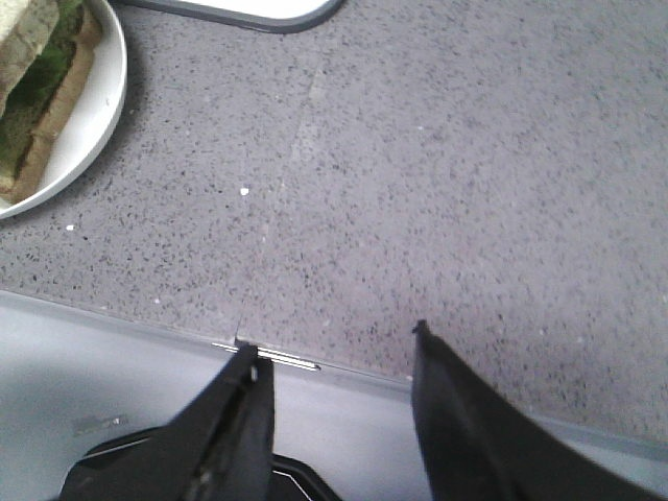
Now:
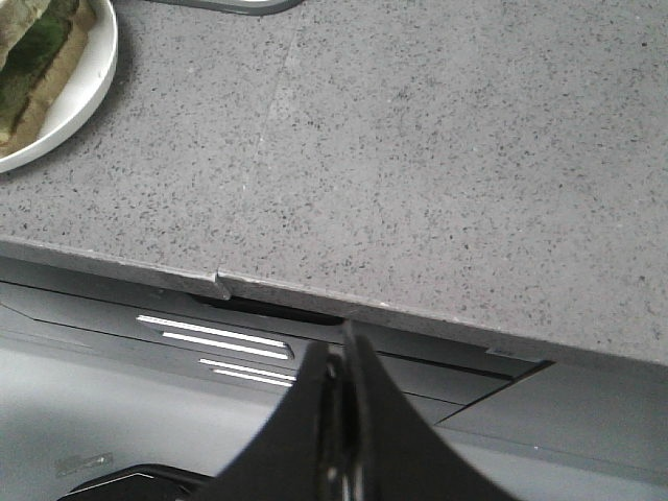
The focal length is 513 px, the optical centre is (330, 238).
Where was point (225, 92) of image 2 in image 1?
[244, 127]
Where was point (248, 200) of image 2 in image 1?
[269, 256]
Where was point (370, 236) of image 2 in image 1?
[397, 300]
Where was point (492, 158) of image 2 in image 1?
[532, 215]
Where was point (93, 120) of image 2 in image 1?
[102, 156]
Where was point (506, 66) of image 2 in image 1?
[554, 105]
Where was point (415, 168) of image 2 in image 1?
[448, 224]
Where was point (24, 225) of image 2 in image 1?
[33, 277]
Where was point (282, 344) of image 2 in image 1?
hidden
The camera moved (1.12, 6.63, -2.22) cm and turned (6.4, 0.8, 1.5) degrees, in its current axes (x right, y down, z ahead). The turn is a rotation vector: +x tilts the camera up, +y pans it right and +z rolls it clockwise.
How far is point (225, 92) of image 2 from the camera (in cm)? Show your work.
In image 1: (244, 127)
Lens distortion: small
Corrected for the turn = (244, 127) rotated by (-6.4, -0.8, -1.5) degrees = (236, 188)
Parallax in y = 188 − 92 = 96 px
Pixels from centre = 188 − 238 = -50 px
Depth = (focal length × move down − pixels from centre × move ahead) ÷ parallax = (513 × 6.63 − (-50) × (-2.22)) ÷ 96 = (3401.19 − 111) ÷ 96 = 3290.19 ÷ 96 = 34.3 cm
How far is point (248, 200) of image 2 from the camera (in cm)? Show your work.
In image 1: (269, 256)
Lens distortion: small
Corrected for the turn = (269, 256) rotated by (-6.4, -0.8, -1.5) degrees = (262, 316)
Parallax in y = 316 − 200 = 116 px
Pixels from centre = 316 − 238 = 78 px
Depth = (focal length × move down − pixels from centre × move ahead) ÷ parallax = (513 × 6.63 − 78 × (-2.22)) ÷ 116 = (3401.19 − (-173.16)) ÷ 116 = 3574.35 ÷ 116 = 30.8 cm
